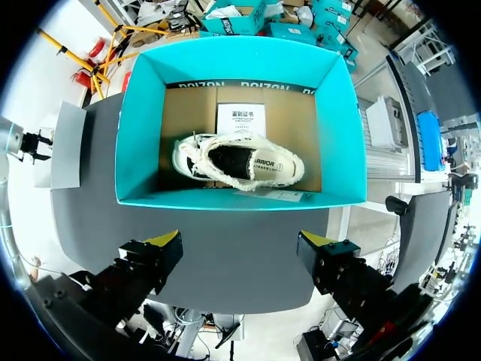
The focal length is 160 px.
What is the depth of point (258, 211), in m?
0.348
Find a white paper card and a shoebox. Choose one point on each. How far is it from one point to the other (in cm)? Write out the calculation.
White paper card: at (236, 116), depth ≈ 34.5 cm
Shoebox: at (174, 95), depth ≈ 33.6 cm
Gap across the image ≈ 17.1 cm
Depth gap = 34.5 − 33.6 = 0.9 cm
Total distance = √(gap across the image² + depth gap²) = √(17.1² + 0.9²) = 17.1 cm
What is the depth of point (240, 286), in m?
0.353
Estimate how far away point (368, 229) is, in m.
1.074
